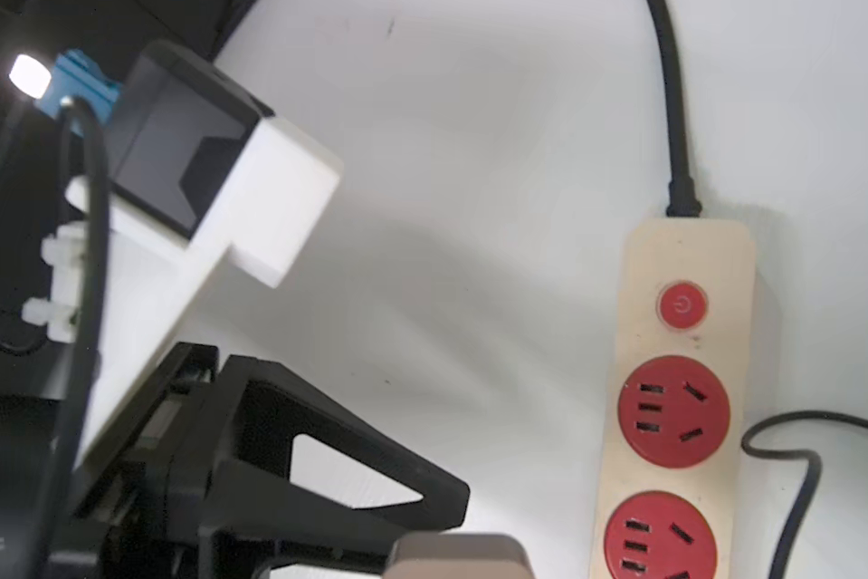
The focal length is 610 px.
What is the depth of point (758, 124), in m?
0.253
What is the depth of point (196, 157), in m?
0.142
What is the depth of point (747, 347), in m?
0.217
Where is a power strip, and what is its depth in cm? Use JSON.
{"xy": [680, 372], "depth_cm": 22.1}
